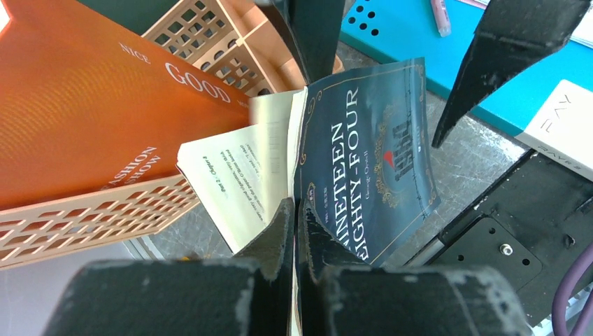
the surface at (470, 155) depth - 310mm
depth reading for the surface at (151, 207) - 319mm
depth at the surface at (187, 36) - 374mm
